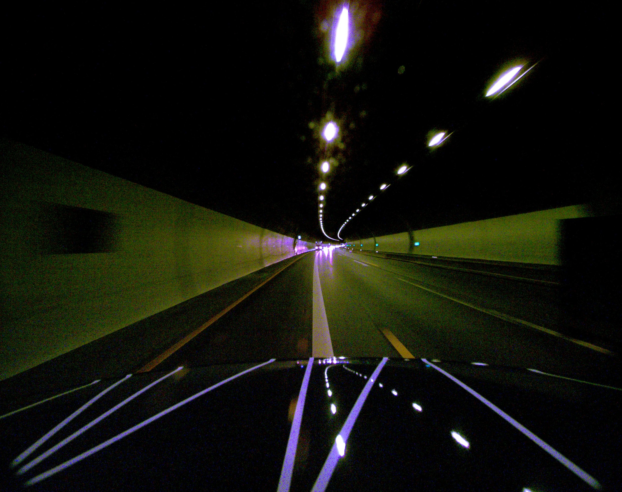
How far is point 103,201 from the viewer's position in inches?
161

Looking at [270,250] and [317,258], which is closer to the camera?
[270,250]

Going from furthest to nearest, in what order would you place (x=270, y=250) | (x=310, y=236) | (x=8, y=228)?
1. (x=310, y=236)
2. (x=270, y=250)
3. (x=8, y=228)

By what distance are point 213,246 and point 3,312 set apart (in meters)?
6.04

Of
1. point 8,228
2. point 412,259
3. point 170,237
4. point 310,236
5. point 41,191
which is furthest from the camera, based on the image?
point 310,236

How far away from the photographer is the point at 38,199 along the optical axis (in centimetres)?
315

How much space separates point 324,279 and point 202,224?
5746 millimetres

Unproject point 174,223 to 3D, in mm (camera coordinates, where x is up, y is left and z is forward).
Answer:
(725, 3942, 6234)

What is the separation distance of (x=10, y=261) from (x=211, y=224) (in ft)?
18.2

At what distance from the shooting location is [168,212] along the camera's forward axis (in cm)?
590

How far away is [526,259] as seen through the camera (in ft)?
10.2

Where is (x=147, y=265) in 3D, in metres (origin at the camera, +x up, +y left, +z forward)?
(-0.41, 4.02, 5.32)

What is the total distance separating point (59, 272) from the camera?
3473mm

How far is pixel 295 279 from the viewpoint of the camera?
443 inches

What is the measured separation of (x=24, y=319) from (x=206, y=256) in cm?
530

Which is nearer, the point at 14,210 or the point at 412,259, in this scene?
the point at 14,210

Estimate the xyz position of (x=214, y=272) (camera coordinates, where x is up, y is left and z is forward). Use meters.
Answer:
(-0.95, 3.89, 8.73)

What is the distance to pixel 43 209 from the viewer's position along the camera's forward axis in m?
3.22

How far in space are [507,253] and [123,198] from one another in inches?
279

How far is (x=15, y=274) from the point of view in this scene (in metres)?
2.98

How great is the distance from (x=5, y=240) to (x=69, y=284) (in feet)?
3.37

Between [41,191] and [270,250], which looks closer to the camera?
[41,191]

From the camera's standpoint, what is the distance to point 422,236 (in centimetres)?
2624
